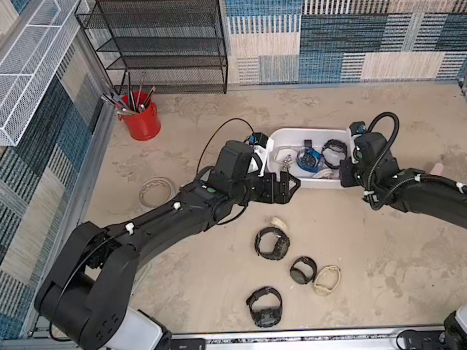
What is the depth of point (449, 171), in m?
1.03
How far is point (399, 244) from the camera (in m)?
0.90
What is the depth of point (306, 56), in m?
1.19
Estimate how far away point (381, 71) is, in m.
1.24
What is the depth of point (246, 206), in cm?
77.4
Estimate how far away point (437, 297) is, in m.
0.83
